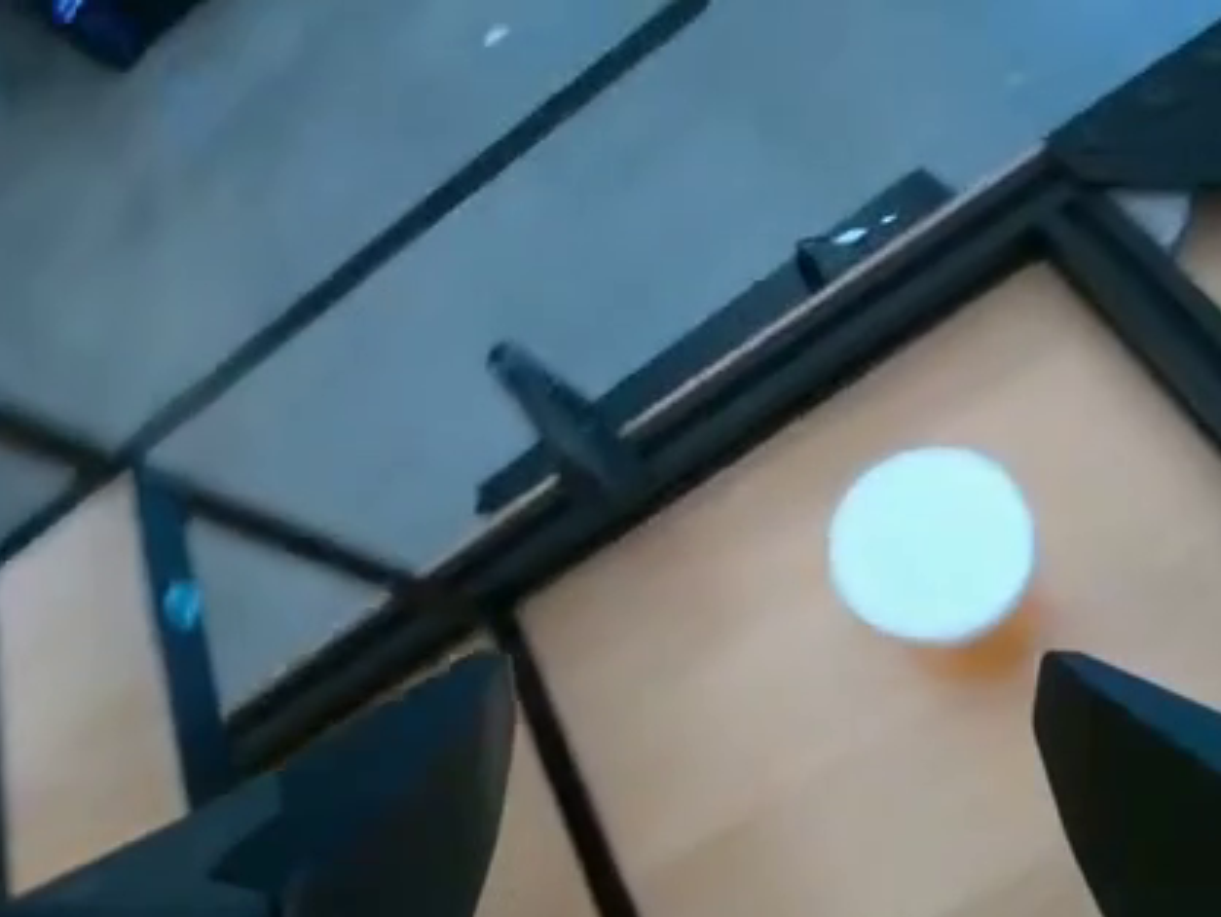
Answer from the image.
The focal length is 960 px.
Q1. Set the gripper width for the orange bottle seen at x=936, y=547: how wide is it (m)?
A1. 0.045 metres.

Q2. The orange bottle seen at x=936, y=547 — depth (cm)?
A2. 20.9 centimetres.

